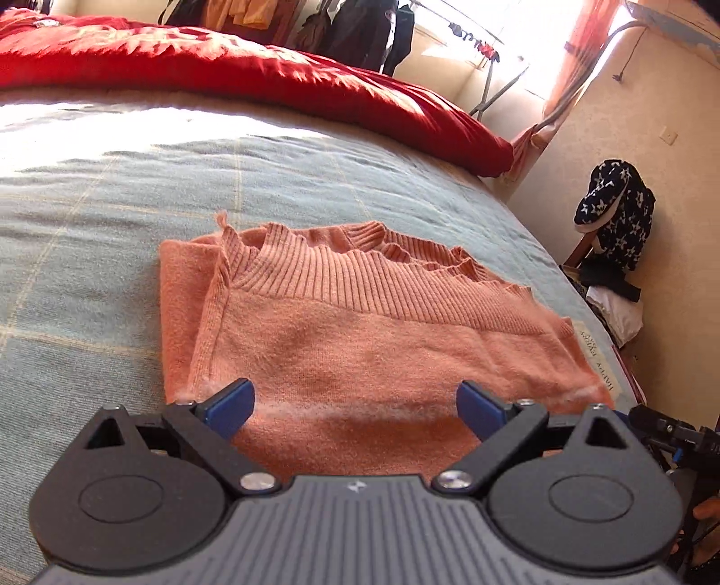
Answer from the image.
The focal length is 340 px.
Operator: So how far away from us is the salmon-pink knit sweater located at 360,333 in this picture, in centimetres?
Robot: Estimated at 22.7 cm.
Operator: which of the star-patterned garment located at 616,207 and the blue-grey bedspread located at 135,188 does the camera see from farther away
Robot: The star-patterned garment is further away.
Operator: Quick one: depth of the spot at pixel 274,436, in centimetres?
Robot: Around 15.1 cm.
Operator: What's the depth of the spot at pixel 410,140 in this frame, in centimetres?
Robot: Roughly 77.1 cm.
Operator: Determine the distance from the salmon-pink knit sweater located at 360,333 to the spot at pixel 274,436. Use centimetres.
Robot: Best guess: 9.8 cm.
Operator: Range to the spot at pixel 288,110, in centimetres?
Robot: I'd estimate 61.9 cm.
